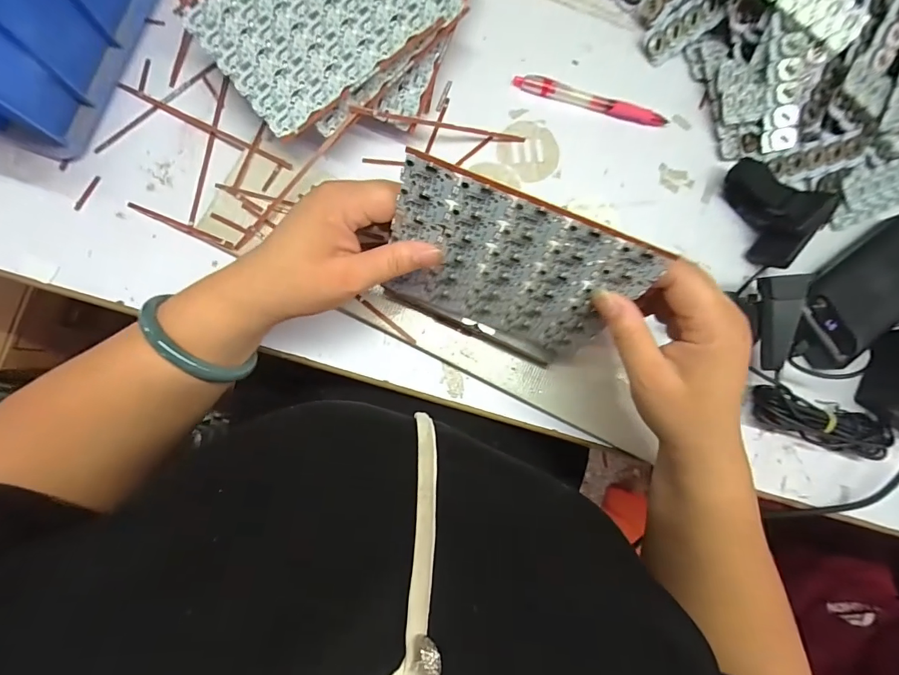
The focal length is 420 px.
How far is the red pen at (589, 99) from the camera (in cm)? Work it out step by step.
Edges: (513, 78), (669, 123)
Physical size across the view ≈ 14.2 cm
Apparent size = √((669 - 513)² + (123 - 78)²) = 162 px
Depth = focal length × physical size / apparent size = 420 × 14.2 / 162 = 36.8 cm
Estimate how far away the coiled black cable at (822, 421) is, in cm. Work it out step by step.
Edges: (750, 398), (891, 446)
Physical size across the view ≈ 12.4 cm
Apparent size = √((891 - 750)² + (446 - 398)²) = 149 px
Depth = focal length × physical size / apparent size = 420 × 12.4 / 149 = 35.0 cm
